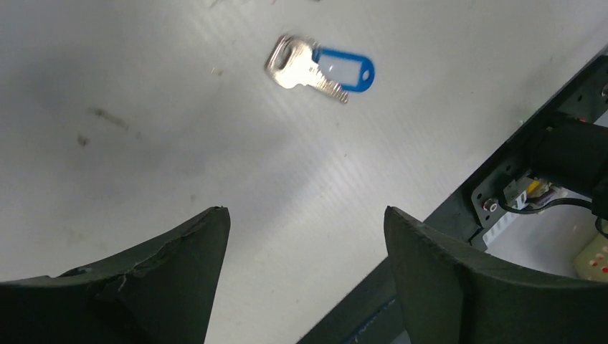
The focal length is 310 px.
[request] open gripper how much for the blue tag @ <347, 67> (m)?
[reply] Best guess: 0.018m.
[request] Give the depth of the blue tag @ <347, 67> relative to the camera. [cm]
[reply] Somewhere near 18.9cm.
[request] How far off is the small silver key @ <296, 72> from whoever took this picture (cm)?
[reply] Its depth is about 17.4cm.
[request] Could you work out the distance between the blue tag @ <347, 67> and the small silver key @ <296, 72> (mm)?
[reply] Roughly 34mm in a straight line.
